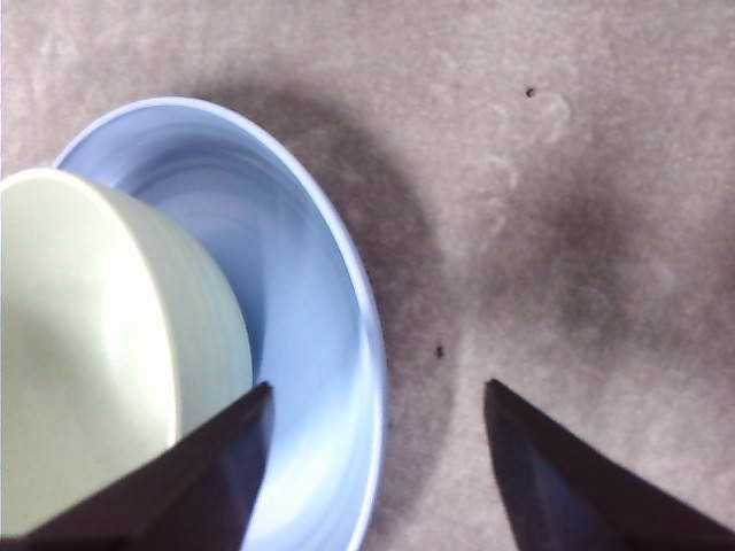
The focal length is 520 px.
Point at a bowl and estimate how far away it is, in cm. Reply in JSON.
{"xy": [126, 349], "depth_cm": 22.4}
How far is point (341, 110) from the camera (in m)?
0.176
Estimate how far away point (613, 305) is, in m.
0.137
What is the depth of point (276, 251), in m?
0.188
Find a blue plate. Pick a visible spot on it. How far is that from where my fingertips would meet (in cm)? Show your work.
Where the fingertips would meet: pixel (380, 398), depth ≈ 12.3 cm
Blue plate: pixel (187, 155), depth ≈ 19.9 cm
Forward = object depth - fingertip depth = 19.9 - 12.3 = 7.6 cm
Right of the fingertips ≈ -7.3 cm
Down from the fingertips ≈ -7.5 cm
Straight-line distance = sqrt(forward^2 + right^2 + down^2) = sqrt(7.6^2 + (-7.3)^2 + (-7.5)^2) = 12.9 cm
